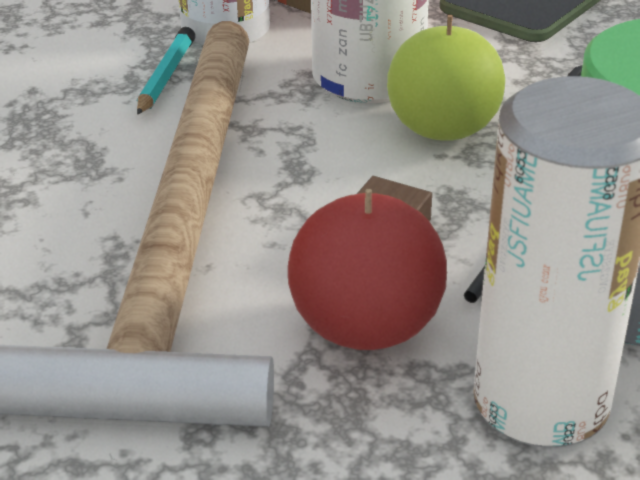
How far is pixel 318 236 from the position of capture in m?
0.468

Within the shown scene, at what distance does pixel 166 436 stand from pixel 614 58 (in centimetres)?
22.3

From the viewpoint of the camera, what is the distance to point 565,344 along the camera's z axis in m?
0.414

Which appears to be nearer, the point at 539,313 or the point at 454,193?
the point at 539,313

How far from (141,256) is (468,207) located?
0.163m

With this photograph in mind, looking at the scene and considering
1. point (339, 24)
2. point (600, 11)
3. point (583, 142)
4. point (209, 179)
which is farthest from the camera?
point (600, 11)

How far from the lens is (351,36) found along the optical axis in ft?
2.046

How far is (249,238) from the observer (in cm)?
55.7

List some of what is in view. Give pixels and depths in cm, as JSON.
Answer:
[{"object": "pencil", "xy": [165, 69], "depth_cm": 66.6}, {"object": "hammer", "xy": [158, 295], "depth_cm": 48.7}]

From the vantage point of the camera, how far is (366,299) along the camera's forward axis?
1.501ft

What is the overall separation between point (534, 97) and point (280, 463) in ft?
0.539

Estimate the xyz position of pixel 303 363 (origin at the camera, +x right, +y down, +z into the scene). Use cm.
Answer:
(-0.7, 5.1, 48.9)

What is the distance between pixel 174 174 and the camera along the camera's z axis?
0.555 m

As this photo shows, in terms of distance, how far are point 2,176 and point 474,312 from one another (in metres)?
0.250

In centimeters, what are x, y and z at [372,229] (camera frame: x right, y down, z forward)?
(2.0, -0.4, 46.3)

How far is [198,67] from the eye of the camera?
644 mm

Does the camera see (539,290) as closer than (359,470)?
Yes

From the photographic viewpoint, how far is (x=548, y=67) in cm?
68.3
